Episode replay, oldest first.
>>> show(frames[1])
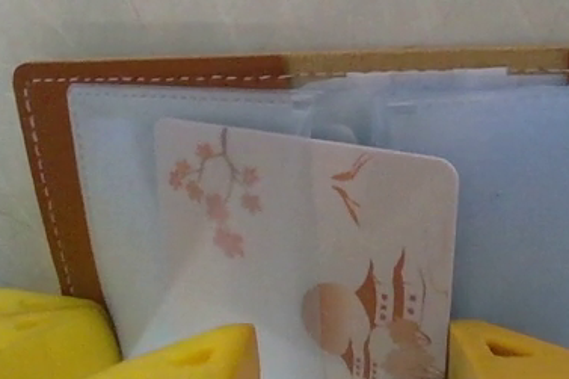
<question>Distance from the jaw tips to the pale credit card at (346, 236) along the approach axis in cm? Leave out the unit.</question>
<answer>1.1</answer>
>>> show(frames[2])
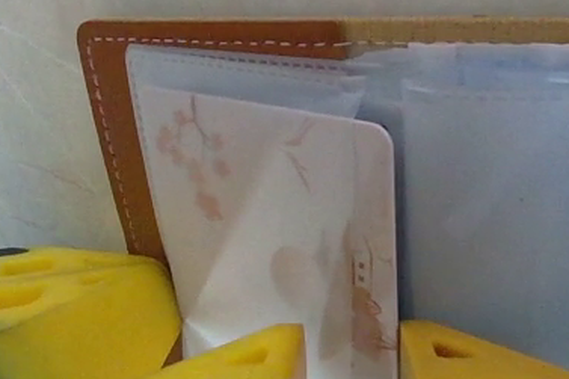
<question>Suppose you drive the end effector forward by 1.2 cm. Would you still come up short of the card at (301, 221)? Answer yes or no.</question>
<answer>yes</answer>
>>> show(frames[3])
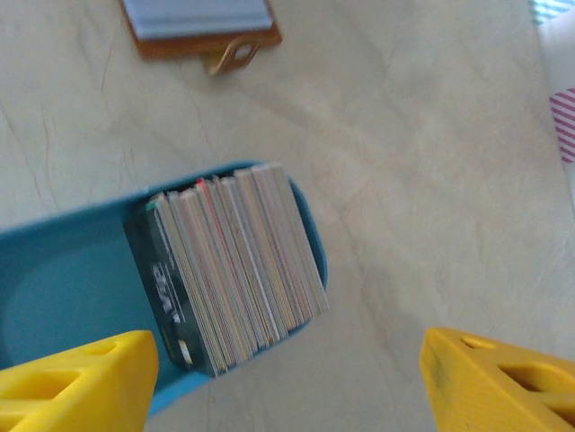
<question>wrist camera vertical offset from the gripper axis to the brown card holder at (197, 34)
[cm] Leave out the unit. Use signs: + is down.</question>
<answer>-7.8</answer>
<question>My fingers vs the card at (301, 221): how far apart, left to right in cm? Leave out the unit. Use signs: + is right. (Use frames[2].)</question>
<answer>-0.9</answer>
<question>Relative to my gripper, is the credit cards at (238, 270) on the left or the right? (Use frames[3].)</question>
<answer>left</answer>
